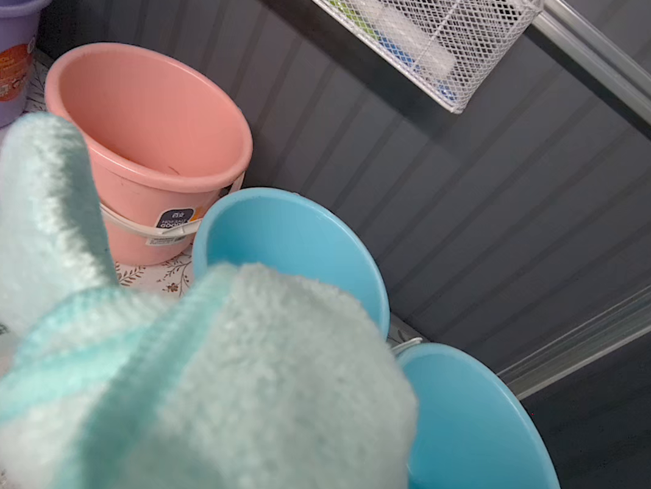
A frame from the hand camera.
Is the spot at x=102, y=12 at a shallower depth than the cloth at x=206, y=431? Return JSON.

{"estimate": false}

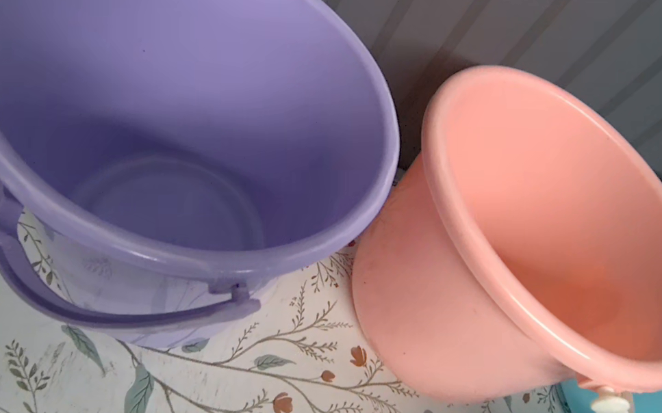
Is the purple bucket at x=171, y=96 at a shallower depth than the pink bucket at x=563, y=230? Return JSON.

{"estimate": true}

